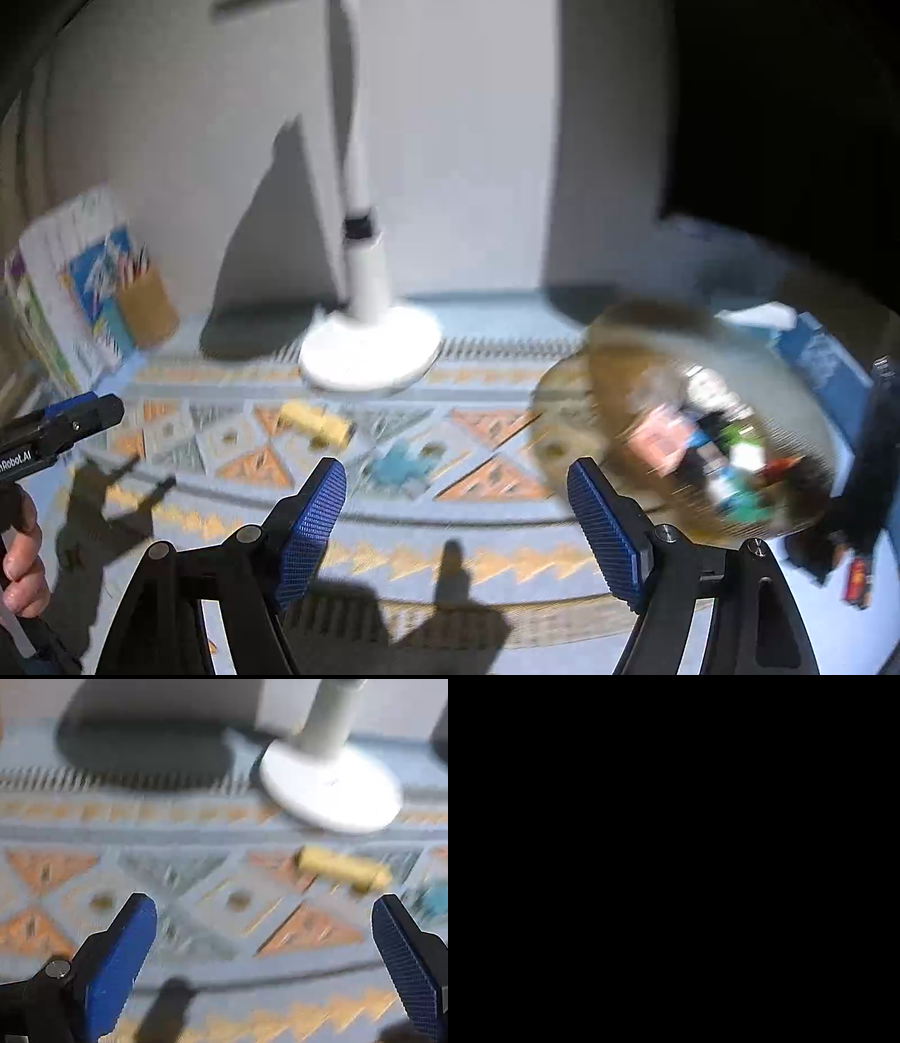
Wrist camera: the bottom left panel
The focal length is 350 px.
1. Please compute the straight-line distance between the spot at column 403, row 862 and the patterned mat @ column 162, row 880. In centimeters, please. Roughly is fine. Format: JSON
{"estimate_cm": 22}
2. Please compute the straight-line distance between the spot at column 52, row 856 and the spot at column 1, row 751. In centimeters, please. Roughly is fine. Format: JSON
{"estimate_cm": 18}
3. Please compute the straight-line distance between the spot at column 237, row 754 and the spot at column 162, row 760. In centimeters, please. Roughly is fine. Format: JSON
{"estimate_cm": 9}
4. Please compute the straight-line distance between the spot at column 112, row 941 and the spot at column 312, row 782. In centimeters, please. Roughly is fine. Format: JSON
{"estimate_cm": 29}
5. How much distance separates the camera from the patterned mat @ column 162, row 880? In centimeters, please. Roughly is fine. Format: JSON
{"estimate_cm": 26}
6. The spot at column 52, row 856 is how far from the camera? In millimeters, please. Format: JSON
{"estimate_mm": 258}
